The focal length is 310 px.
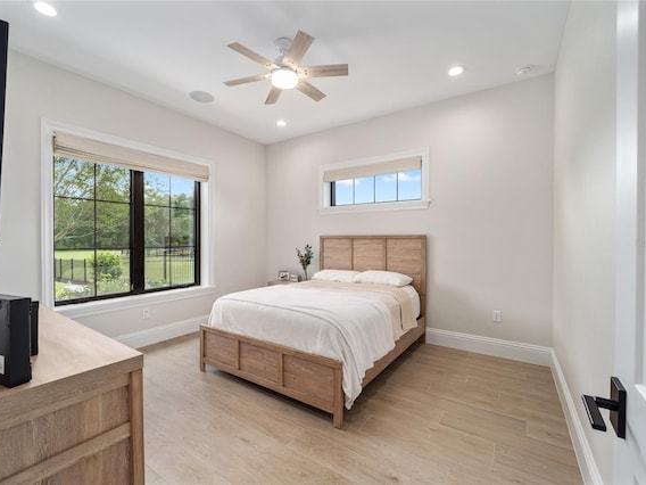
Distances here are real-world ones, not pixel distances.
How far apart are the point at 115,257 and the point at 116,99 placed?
5.69 ft

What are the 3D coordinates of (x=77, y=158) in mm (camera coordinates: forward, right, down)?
(2985, -2444, -835)

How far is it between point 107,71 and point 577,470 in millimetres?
4718

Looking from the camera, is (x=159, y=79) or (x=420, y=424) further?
(x=159, y=79)

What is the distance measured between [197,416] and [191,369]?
2.71 ft

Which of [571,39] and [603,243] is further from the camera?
[571,39]

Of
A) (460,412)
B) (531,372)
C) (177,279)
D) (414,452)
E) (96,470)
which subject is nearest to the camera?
(96,470)

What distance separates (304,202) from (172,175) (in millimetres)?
1912

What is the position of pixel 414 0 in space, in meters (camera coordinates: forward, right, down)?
(2.16, 0.63, -1.67)

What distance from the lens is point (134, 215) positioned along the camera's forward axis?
359 centimetres

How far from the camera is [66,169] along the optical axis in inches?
120

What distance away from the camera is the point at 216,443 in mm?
1938

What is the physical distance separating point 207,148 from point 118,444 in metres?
3.87

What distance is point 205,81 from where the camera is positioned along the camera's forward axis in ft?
10.3

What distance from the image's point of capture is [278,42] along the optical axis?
99.6 inches

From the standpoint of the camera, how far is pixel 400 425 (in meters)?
2.16

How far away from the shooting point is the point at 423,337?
12.5ft

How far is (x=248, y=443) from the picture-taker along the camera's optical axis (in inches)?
76.5

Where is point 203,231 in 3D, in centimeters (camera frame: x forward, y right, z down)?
(430, -170, -16)

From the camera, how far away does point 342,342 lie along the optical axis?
2181mm

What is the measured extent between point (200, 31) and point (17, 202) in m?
2.16

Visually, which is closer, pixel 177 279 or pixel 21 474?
pixel 21 474

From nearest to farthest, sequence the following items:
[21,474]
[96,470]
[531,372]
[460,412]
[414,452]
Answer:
[21,474] → [96,470] → [414,452] → [460,412] → [531,372]
